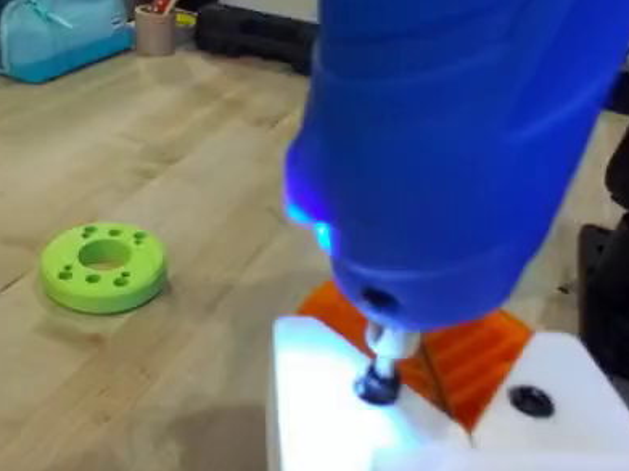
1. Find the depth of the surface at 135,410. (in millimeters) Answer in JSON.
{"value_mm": 331}
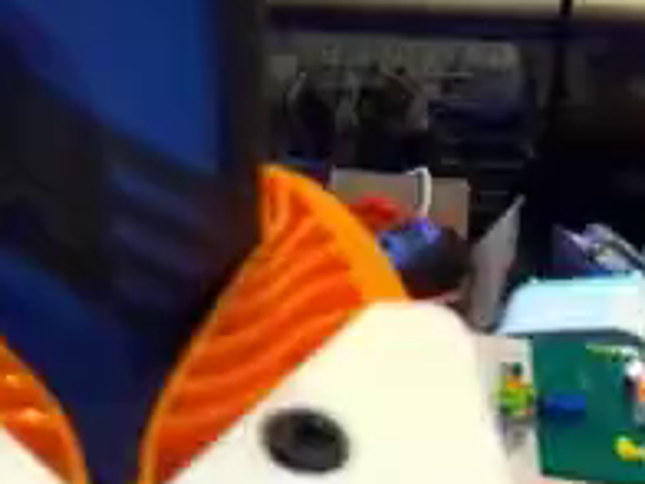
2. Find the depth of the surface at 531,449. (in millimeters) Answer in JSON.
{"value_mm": 831}
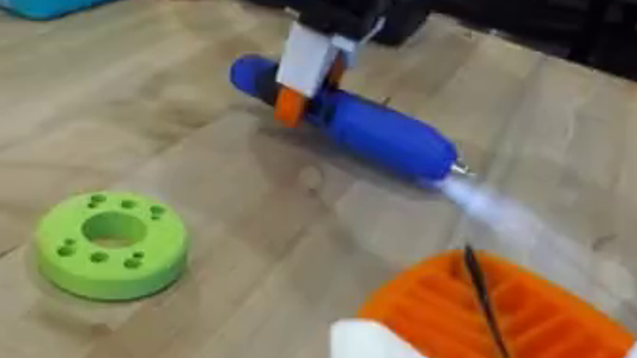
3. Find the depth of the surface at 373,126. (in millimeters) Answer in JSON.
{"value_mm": 572}
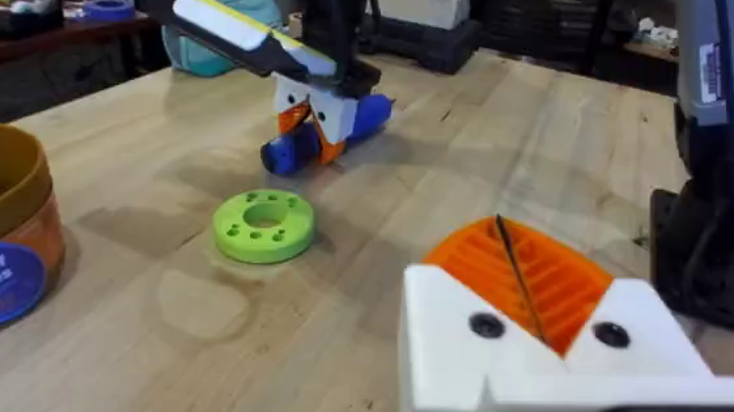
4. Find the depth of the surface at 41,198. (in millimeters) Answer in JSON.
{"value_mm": 335}
